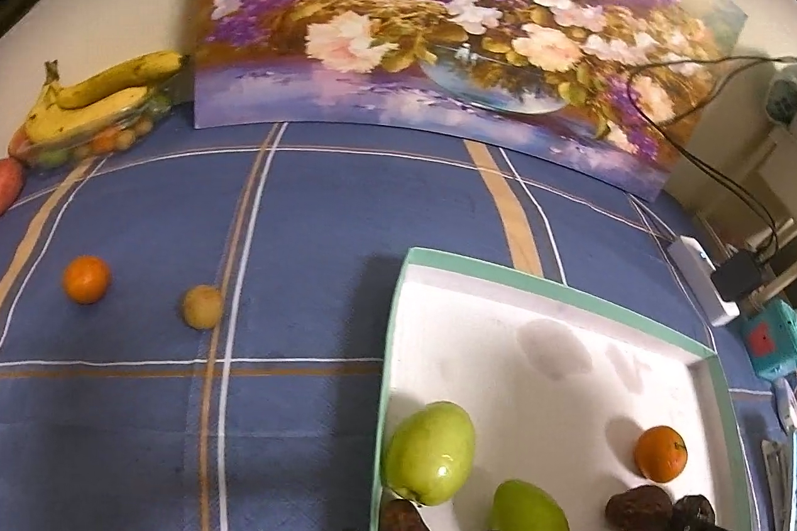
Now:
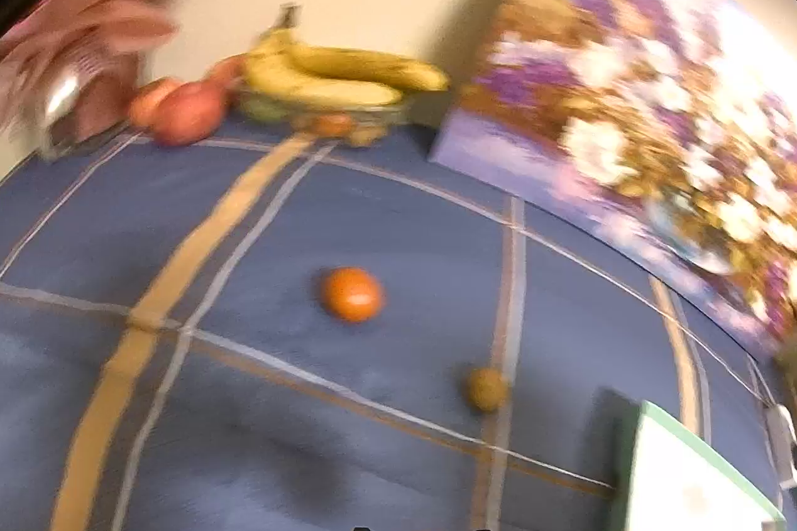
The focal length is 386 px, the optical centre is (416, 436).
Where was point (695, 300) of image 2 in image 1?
[531, 149]
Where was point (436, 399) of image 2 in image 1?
[160, 337]
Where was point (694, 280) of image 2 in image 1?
[521, 129]
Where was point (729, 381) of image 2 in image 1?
[598, 219]
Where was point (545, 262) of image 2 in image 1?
[296, 164]
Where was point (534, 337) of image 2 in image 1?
[274, 238]
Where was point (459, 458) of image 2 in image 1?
[181, 384]
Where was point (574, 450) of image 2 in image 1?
[329, 334]
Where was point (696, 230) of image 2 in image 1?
[497, 77]
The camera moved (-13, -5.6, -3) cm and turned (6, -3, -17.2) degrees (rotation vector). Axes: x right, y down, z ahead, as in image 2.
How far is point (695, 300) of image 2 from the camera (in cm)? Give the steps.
Match in image 1: (531, 149)
Lens distortion: too large to triangulate
Depth ≈ 38.9 cm
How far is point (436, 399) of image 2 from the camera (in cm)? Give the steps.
Match in image 1: (160, 337)
Lens distortion: too large to triangulate
Depth ≈ 22.8 cm
